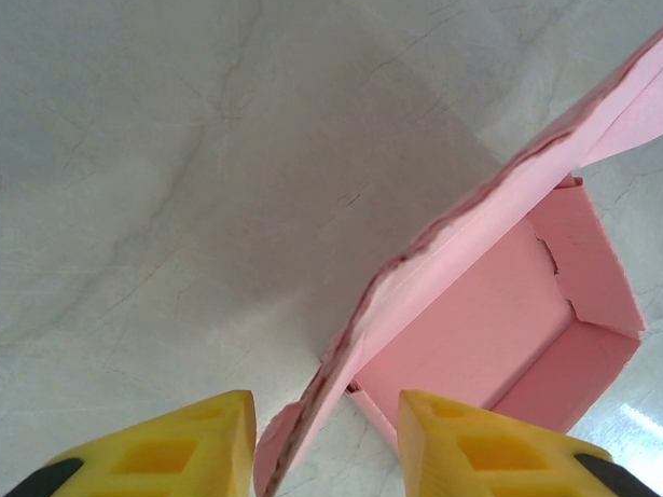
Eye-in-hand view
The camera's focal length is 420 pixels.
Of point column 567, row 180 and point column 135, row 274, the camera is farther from point column 567, row 180.
